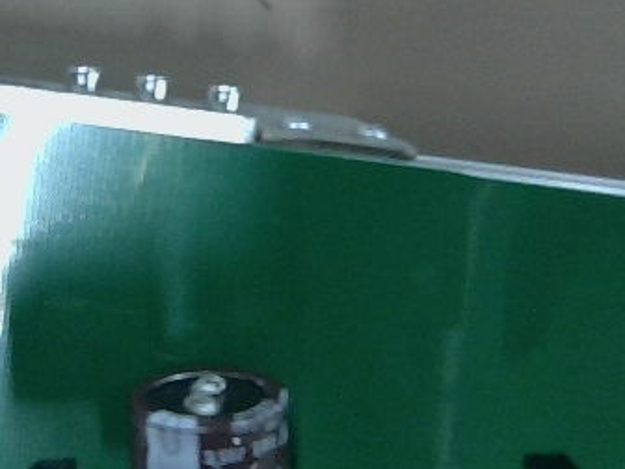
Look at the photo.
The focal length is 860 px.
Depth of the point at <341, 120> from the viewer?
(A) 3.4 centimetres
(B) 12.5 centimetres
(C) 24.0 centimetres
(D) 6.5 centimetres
C
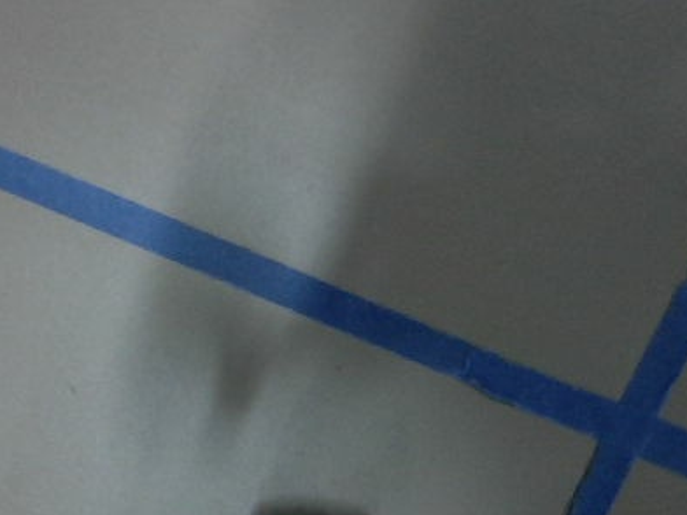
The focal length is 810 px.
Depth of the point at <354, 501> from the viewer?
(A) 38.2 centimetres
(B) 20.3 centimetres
B
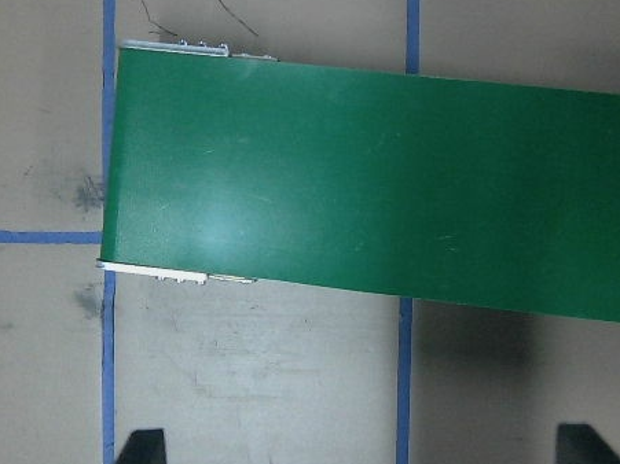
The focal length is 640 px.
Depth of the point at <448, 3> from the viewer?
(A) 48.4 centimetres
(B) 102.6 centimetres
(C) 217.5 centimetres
A
